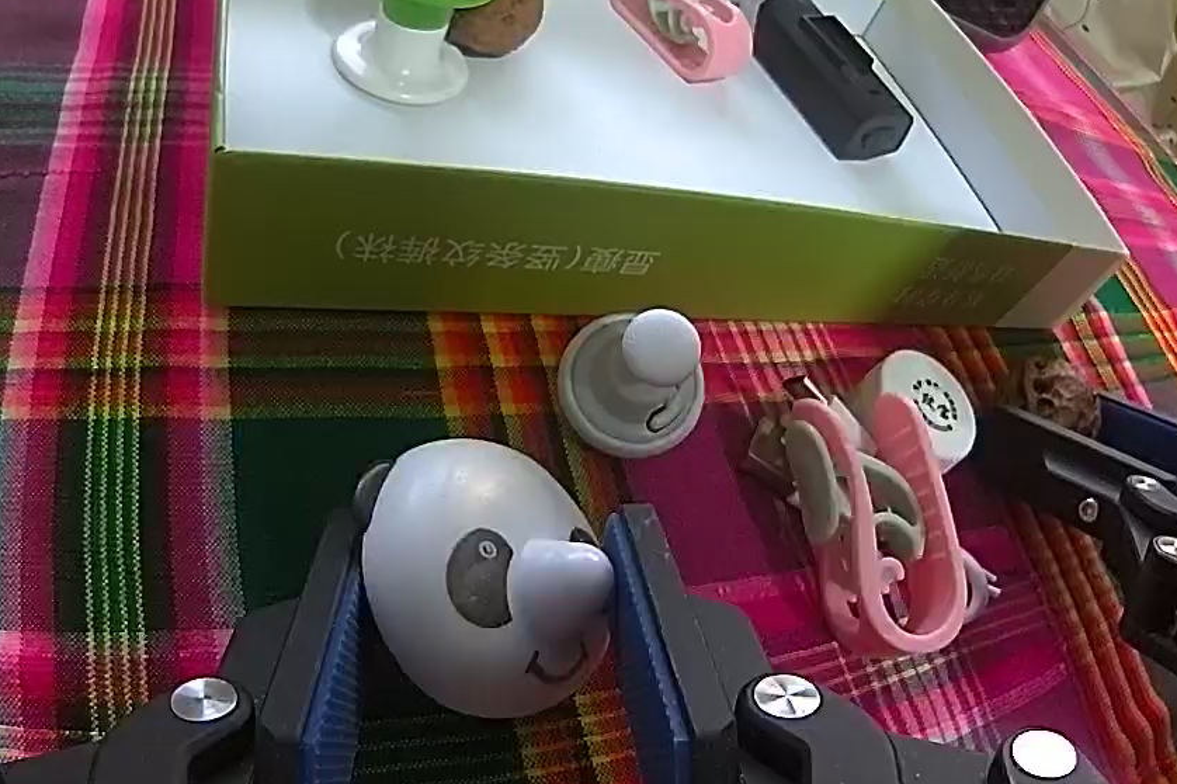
The range from the camera to the grey panda-faced ball toy is 10.3 centimetres.
From the image, the width of the grey panda-faced ball toy is estimated at 3.1 centimetres.
Seen from the camera, the green box @ (930,229) lies at a depth of 16.6 centimetres.
